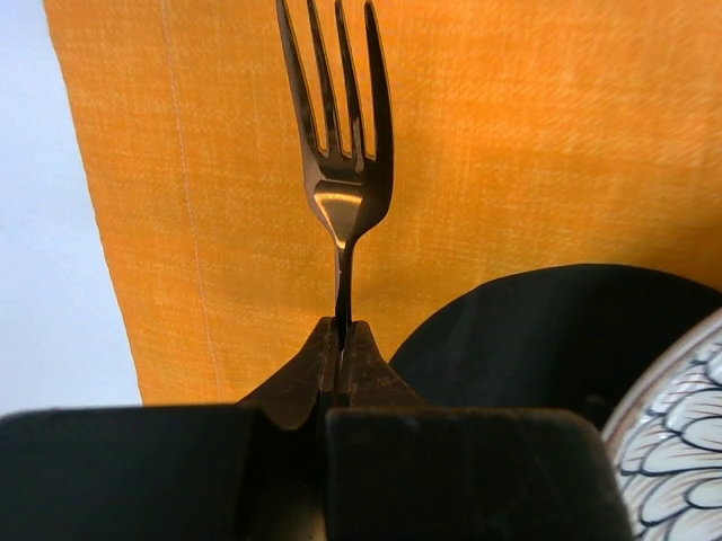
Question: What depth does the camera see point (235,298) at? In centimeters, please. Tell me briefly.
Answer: The image puts point (235,298) at a depth of 17.9 centimeters.

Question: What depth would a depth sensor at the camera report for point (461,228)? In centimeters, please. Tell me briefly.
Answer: Point (461,228) sits 14.4 centimeters from the camera.

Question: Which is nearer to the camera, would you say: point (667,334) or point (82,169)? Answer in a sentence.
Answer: Of point (667,334) and point (82,169), the shallower in depth is point (667,334).

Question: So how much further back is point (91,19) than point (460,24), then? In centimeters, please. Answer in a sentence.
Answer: Along the depth axis, point (91,19) lies beyond point (460,24) by 2.4 centimeters.

